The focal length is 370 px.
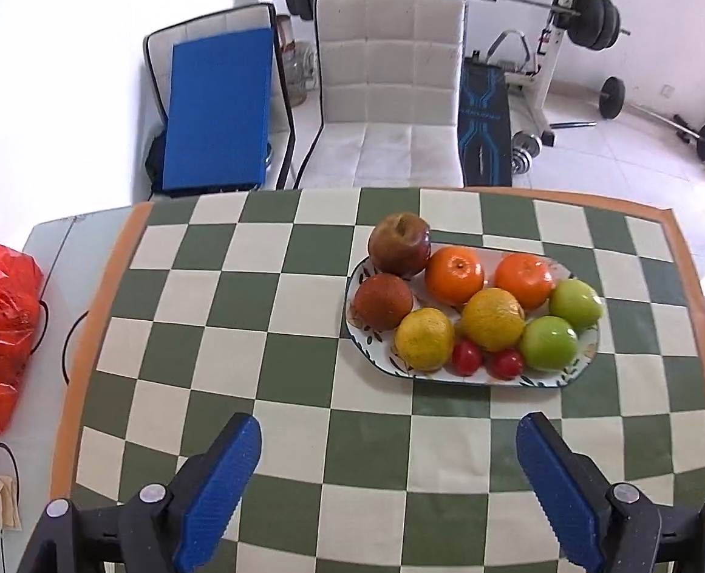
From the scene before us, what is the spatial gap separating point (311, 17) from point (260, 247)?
4.723 ft

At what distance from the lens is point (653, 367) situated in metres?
0.338

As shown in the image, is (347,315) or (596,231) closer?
(347,315)

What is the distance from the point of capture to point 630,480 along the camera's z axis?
0.912 ft

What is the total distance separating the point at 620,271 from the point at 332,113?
91.0 centimetres

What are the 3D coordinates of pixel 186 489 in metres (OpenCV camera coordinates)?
(-0.043, 0.050, 0.077)

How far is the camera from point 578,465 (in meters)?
0.077

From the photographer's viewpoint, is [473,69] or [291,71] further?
[291,71]

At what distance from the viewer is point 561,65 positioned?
1.730 metres

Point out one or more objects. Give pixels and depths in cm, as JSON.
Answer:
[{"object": "brownish fruit", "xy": [382, 301], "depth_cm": 35.1}, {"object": "dark red apple", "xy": [399, 243], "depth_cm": 35.6}, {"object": "blue mat", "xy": [217, 114], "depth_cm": 86.9}, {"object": "white padded chair", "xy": [390, 102], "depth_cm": 99.6}, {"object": "oval patterned plate", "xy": [583, 364], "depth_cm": 32.7}]

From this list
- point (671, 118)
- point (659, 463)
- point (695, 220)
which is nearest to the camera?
point (659, 463)

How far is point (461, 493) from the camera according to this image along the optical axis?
0.303 meters

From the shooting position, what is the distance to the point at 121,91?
788 millimetres

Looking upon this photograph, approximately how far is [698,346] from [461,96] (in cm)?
151.5

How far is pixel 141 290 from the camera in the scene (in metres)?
0.451

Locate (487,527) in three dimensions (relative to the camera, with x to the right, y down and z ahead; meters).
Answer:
(0.124, 0.227, 0.283)

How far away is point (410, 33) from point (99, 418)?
1055 mm

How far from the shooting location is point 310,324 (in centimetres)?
40.6
